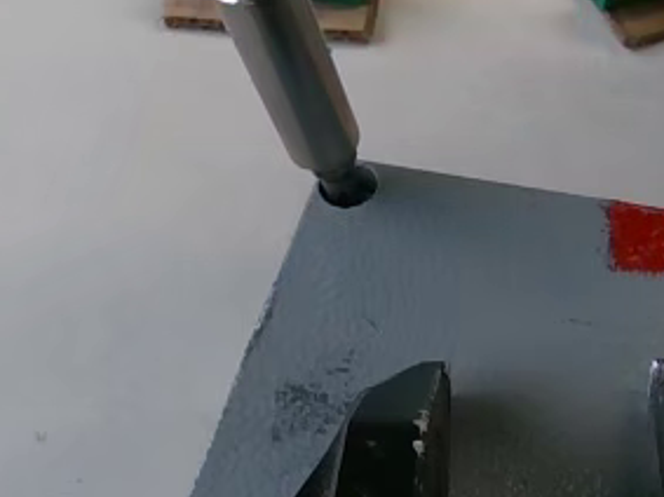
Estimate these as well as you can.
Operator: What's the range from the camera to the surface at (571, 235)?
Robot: The surface at (571, 235) appears at a camera distance of 11.4 cm.
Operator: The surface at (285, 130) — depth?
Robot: The estimated depth of the surface at (285, 130) from the camera is 11.2 cm.
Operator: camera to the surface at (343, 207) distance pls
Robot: The distance between the lens and the surface at (343, 207) is 12.0 cm.
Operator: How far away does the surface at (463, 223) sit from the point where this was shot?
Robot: In camera coordinates, the surface at (463, 223) has a depth of 11.6 cm.
